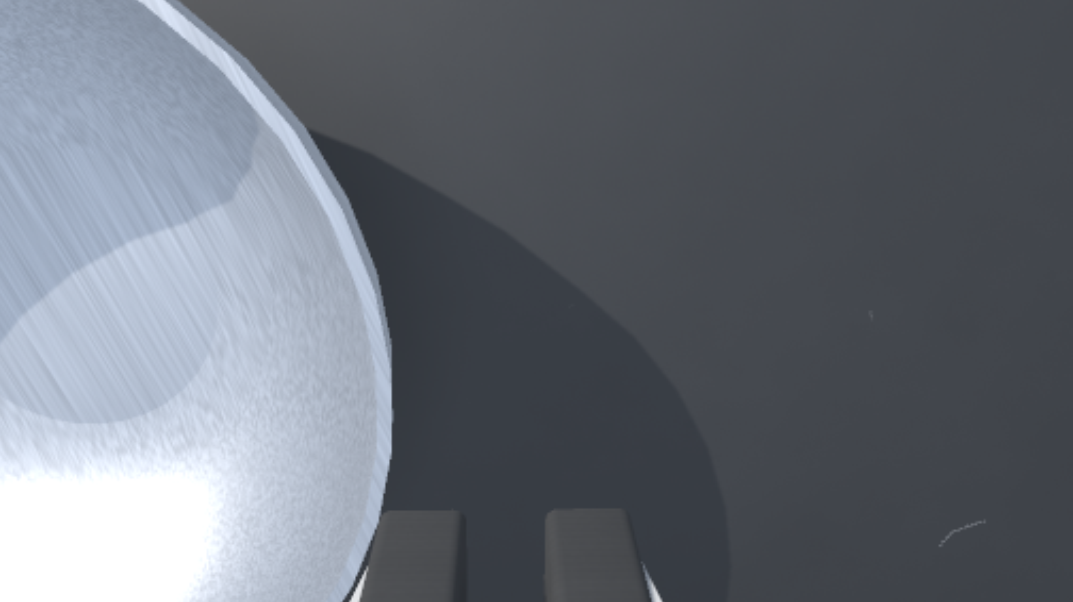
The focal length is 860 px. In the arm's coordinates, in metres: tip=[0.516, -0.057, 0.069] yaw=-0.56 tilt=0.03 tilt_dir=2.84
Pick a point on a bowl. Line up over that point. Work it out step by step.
Bowl: at (86, 354)
Spot straight below the gripper: (521, 239)
Error right in the picture ≈ -0.120 m
Error up in the picture ≈ -0.033 m
Picture right, in the arm's axes = (cos(yaw), sin(yaw)) = (cos(-0.56), sin(-0.56)) = (0.847, -0.531)
Picture up, in the arm's axes = (-sin(yaw), cos(yaw)) = (0.531, 0.847)
Move = error right · picture right + error up · picture up = -0.120 · (0.847, -0.531) + (-0.033) · (0.531, 0.847) = (-0.119, 0.036) m
Goal = tip + move = (0.516, -0.057) + (-0.119, 0.036) = (0.397, -0.021) m
Distance to move = √((-0.119)² + 0.036²) = 0.124 m
Lined up already (within 0.02 m)? 0.124 ≥ 0.02, so no
